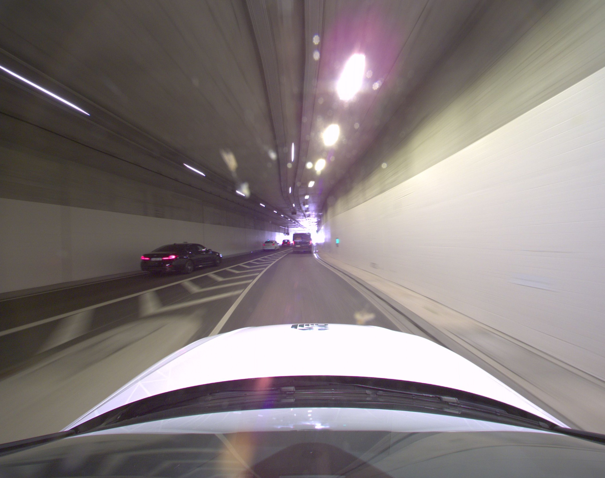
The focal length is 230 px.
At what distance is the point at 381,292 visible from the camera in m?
6.13

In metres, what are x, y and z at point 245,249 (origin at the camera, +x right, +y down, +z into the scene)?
(-7.78, 1.53, 28.89)

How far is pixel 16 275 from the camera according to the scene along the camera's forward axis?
7.53m

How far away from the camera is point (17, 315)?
4873mm

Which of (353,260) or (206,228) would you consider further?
(206,228)

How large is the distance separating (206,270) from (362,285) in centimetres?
871

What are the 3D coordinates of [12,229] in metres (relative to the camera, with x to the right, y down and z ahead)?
(-9.75, -0.28, 7.50)

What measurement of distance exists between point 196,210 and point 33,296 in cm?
1205

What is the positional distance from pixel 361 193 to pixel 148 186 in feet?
40.2

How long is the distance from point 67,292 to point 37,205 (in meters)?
3.61

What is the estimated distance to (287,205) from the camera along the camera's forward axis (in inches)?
934

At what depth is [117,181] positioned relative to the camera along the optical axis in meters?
11.4

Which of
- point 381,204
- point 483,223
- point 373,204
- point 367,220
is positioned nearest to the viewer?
point 483,223

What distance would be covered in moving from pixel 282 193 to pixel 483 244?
14.9 metres

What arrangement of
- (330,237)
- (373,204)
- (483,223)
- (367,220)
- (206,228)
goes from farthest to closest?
1. (206,228)
2. (330,237)
3. (367,220)
4. (373,204)
5. (483,223)

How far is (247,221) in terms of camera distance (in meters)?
29.9

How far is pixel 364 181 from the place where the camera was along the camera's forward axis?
9970 mm

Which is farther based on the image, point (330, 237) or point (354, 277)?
point (330, 237)

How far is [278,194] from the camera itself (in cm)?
1789

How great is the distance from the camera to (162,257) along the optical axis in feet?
30.8

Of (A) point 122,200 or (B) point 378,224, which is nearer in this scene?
(B) point 378,224

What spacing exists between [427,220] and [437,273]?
1227 millimetres

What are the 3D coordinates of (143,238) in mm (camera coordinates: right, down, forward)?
(-9223, 25, 12773)
